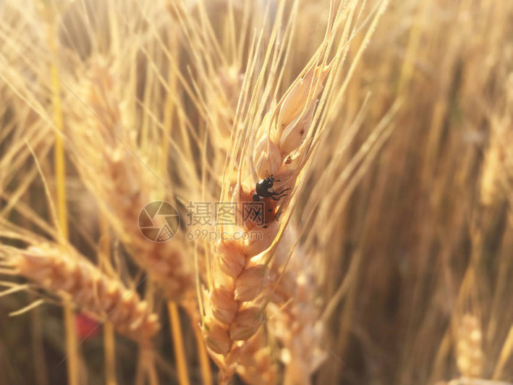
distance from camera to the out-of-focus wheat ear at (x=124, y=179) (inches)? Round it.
approx. 9 in
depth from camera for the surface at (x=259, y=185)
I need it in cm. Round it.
approx. 16 cm
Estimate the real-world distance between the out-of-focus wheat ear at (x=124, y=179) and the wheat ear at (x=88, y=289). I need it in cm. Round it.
approx. 4 cm
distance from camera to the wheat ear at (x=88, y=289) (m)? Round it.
approx. 0.21 m
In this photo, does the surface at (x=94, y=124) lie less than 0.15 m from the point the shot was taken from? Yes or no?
no
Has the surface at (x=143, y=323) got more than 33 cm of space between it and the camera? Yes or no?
no
